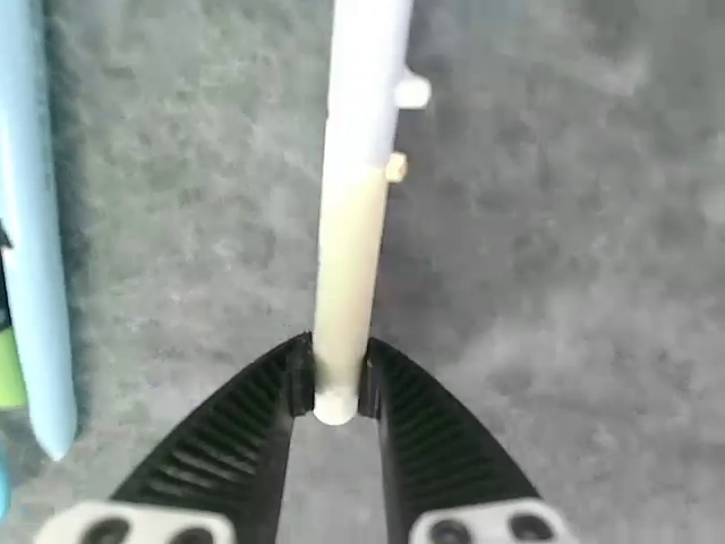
Query: How far does the camera sit from the white pen located at x=357, y=169, in millimetres? Digits only.
Result: 89
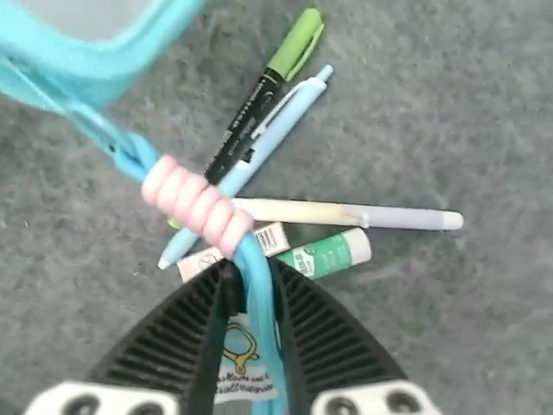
Query: How far does the camera sit from the green-capped marker located at x=261, y=84, in millimetres? Digits only.
Result: 211
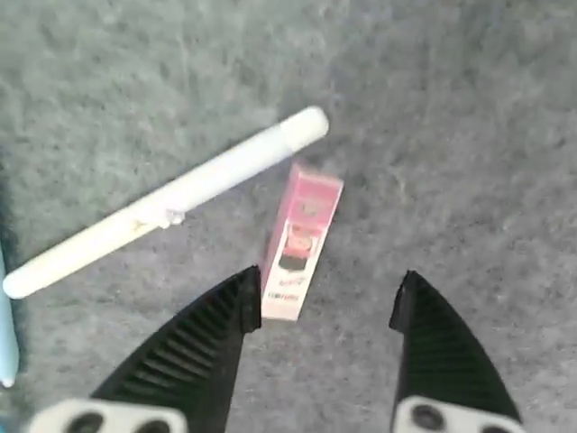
Query: How far does the camera sit from the pink eraser located at x=299, y=238, in millimetres? Digits only.
Result: 152
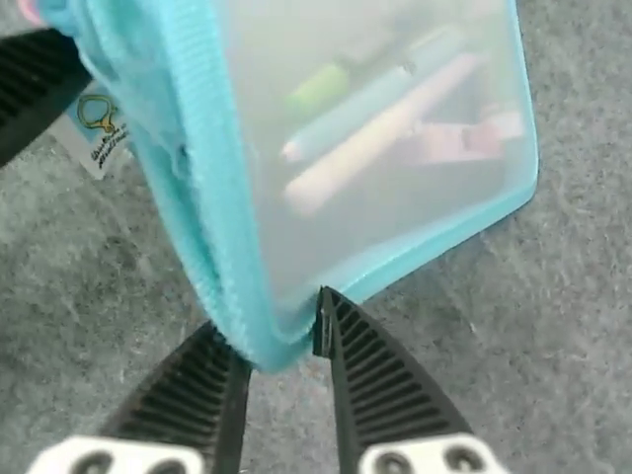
Query: How far does the camera sit from point x=602, y=192, in millimetres? Digits only.
Result: 246
